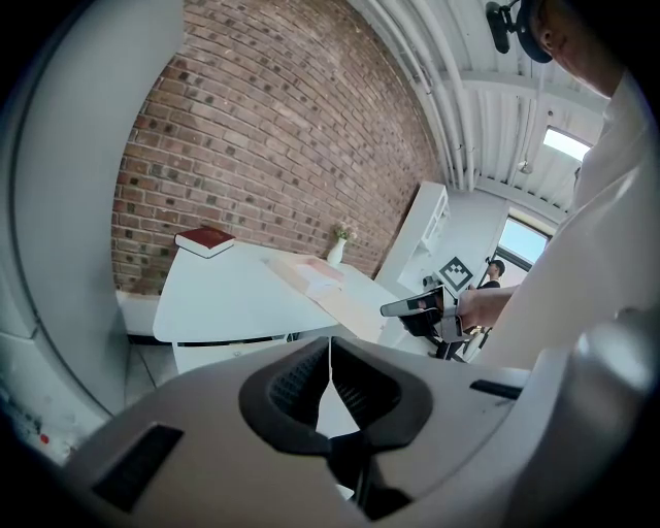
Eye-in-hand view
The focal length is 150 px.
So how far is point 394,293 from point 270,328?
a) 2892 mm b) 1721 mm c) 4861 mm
b)
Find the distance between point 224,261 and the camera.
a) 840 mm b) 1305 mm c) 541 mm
c)
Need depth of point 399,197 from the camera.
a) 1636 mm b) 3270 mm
a)
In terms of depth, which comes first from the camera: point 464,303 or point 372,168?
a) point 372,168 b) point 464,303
b)
